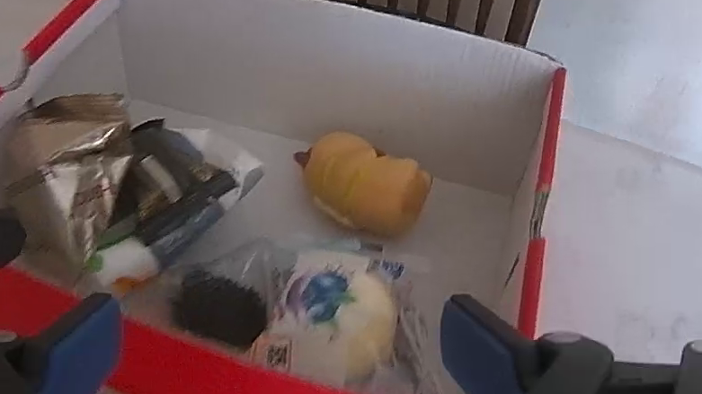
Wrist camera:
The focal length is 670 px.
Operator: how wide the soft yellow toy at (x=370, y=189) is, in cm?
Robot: It measures about 4.6 centimetres.
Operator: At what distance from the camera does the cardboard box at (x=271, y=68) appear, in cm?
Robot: 41.2 centimetres or so.
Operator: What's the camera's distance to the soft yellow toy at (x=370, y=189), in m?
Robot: Estimated at 0.361 metres.
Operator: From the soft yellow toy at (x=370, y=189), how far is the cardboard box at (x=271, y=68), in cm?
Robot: Roughly 10.4 centimetres.
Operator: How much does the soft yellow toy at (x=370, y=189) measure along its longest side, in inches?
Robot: Around 2.8 inches long.
